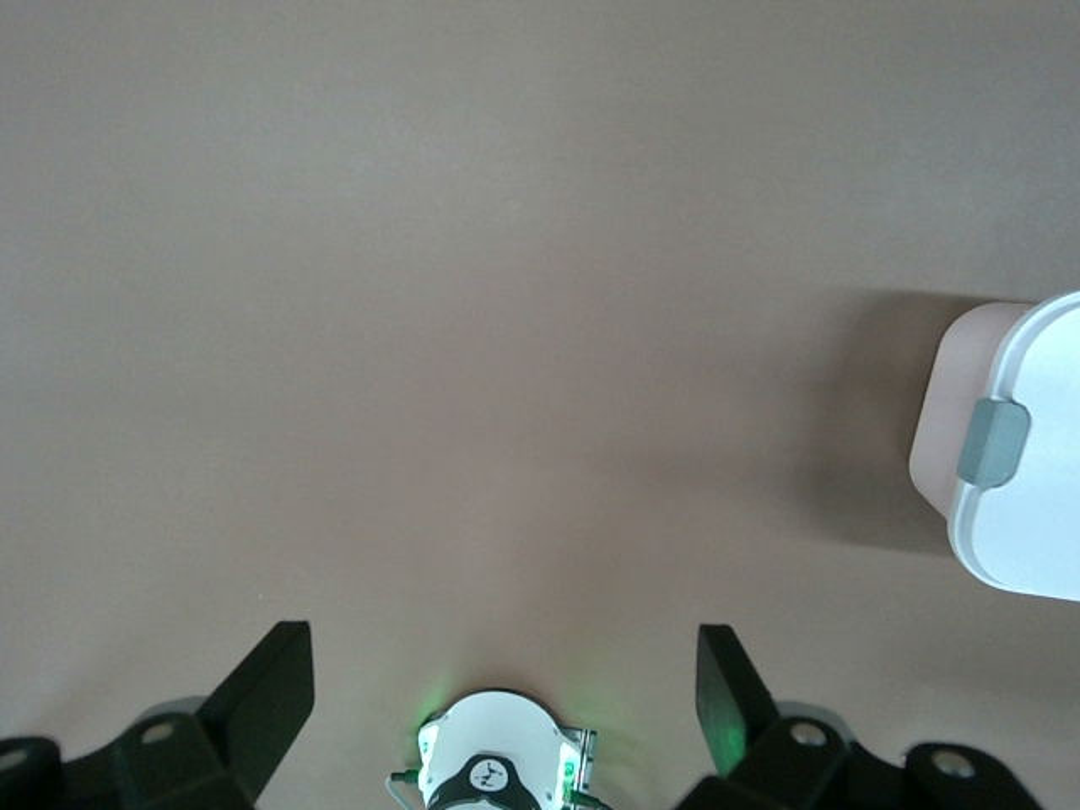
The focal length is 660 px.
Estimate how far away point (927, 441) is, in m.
0.58
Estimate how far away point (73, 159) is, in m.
0.62
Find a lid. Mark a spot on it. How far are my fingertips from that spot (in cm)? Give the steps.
Where the fingertips would meet: pixel (504, 659), depth: about 16.4 cm
Lid: pixel (1015, 522), depth: about 48.9 cm
Ahead = object depth - fingertip depth = 48.9 - 16.4 = 32.5 cm
Right of the fingertips: about 36.5 cm
Down from the fingertips: about 2.1 cm
Straight-line distance = sqrt(ahead^2 + right^2 + down^2) = sqrt(32.5^2 + 36.5^2 + 2.1^2) = 48.9 cm
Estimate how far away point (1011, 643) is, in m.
0.68
